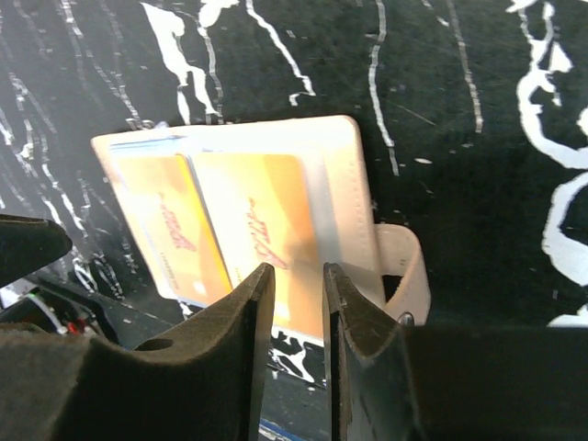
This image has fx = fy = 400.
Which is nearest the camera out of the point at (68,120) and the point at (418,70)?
The point at (418,70)
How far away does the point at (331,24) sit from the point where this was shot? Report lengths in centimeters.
About 11.9 cm
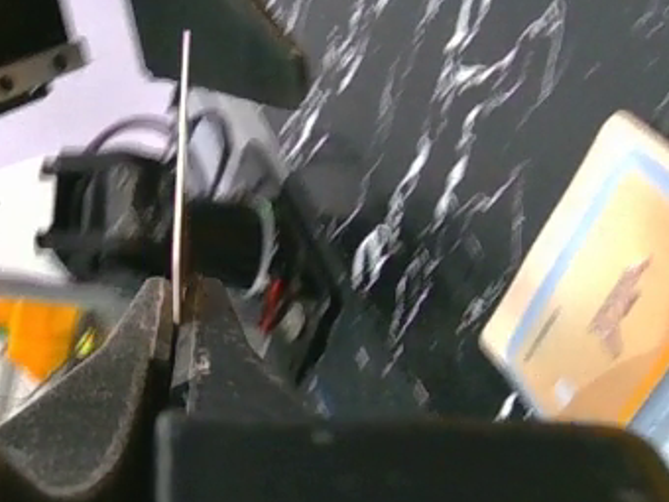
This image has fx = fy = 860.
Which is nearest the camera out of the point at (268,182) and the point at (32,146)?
The point at (268,182)
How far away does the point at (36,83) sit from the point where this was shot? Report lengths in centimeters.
About 24.3 cm
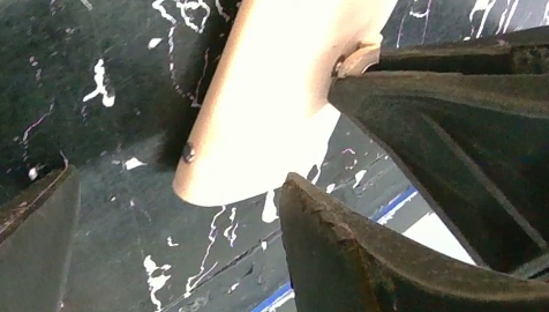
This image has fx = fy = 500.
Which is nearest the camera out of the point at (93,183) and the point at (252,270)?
The point at (93,183)
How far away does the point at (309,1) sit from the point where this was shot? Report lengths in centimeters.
About 15.3 cm
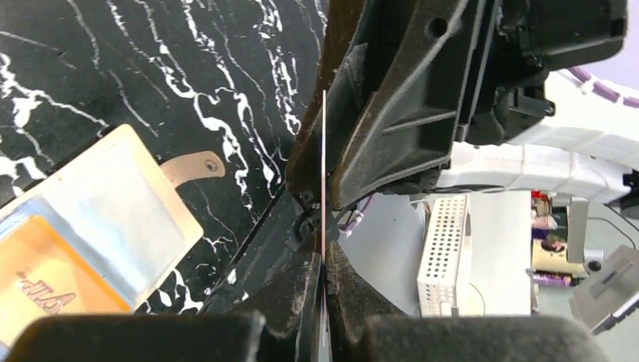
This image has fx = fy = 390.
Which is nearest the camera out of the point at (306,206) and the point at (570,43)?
The point at (570,43)
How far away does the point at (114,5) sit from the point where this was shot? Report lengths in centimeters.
About 27.0 cm
